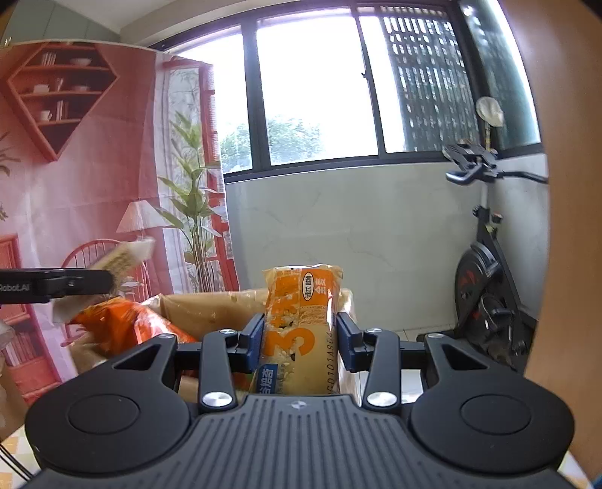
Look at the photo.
Point (377, 29) is how far from point (424, 208)? (Unit: metres) Format: JSON Answer: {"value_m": 1.31}
how far is it point (222, 192) to point (372, 39)
(Unit: metres) Format: JSON Answer: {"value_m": 1.45}
Give the depth of point (498, 52) relative to the camera. (Unit: metres) Format: JSON Answer: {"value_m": 1.12}
